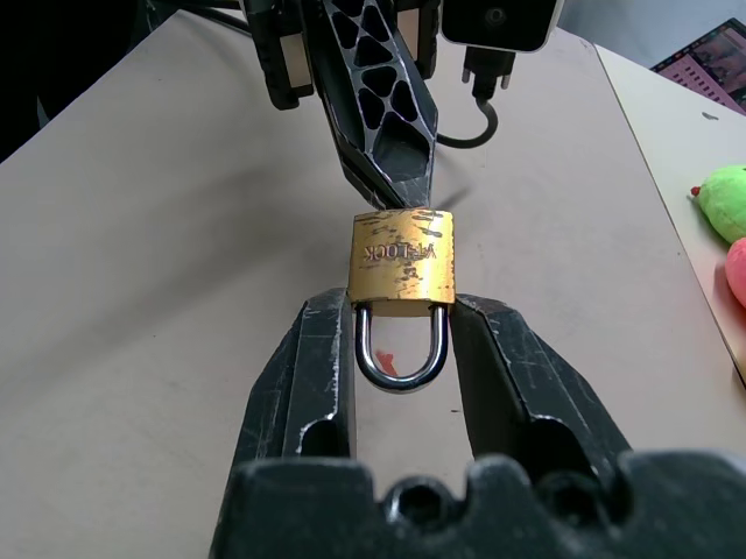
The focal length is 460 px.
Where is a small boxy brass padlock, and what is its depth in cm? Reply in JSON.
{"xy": [402, 274], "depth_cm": 10.6}
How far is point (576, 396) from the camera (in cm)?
6.7
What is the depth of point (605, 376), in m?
0.237
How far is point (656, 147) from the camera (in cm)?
44.4
